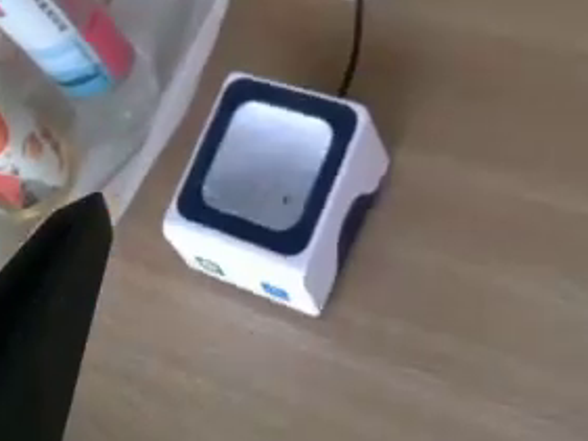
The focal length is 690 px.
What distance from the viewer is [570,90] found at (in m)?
0.423

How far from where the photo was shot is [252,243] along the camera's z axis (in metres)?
0.370

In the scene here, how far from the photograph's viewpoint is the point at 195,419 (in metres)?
0.399

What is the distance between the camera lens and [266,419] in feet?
1.273

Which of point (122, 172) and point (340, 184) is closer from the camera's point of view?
point (340, 184)

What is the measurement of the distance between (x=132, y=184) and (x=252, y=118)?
0.283 ft

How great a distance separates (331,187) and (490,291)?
0.365ft

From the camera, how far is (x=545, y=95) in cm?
42.6

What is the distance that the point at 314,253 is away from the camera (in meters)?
0.363

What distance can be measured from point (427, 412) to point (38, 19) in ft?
1.011

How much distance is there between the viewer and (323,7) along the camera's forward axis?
0.501 metres

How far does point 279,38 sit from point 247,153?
5.73 inches

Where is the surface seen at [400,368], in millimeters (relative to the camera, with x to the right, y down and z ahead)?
(61, 84, 380)

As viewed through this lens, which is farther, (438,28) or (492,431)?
(438,28)

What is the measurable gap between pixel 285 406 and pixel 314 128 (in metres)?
0.159

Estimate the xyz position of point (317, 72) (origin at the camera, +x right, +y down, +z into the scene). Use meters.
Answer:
(0.017, -0.103, 0.477)

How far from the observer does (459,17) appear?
1.533ft

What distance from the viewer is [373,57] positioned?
47.2 centimetres

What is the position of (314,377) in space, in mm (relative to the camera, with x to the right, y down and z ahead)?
(13, 91, 391)

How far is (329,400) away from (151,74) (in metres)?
0.271
